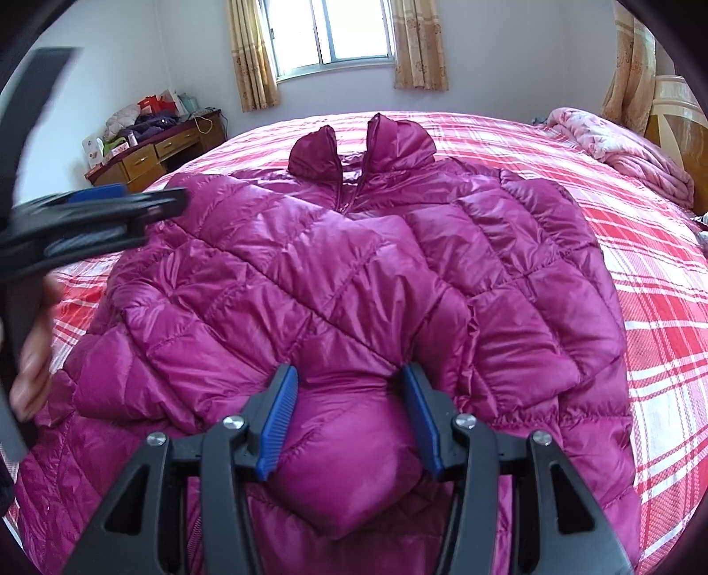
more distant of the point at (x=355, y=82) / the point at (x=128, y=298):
point at (x=355, y=82)
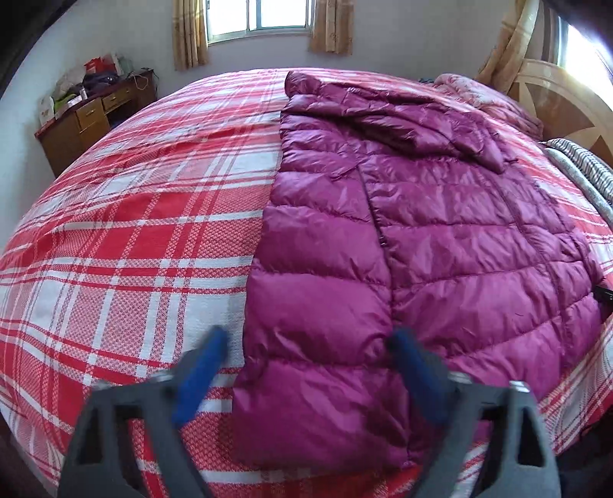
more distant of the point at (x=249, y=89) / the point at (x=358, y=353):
point at (x=249, y=89)
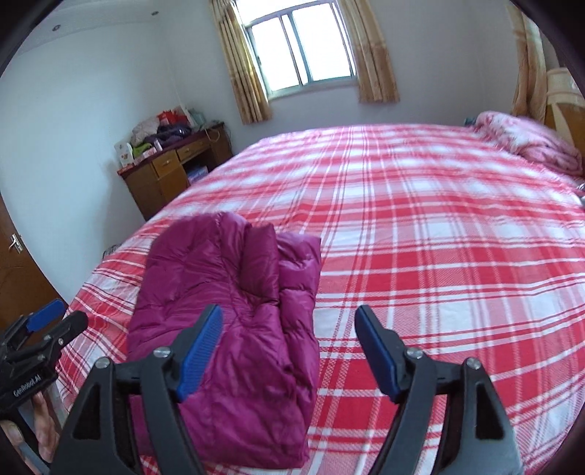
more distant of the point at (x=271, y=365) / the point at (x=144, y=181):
point at (x=144, y=181)
